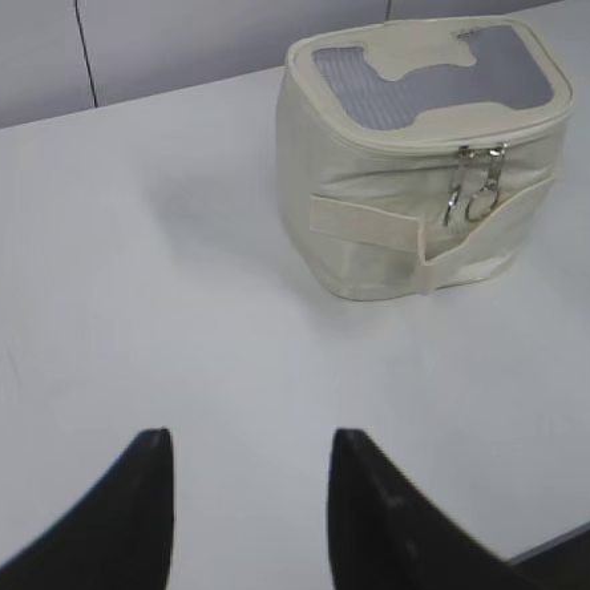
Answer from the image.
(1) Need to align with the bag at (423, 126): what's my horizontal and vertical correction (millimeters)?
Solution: right by 110, up by 29
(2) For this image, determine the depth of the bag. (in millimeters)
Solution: 402
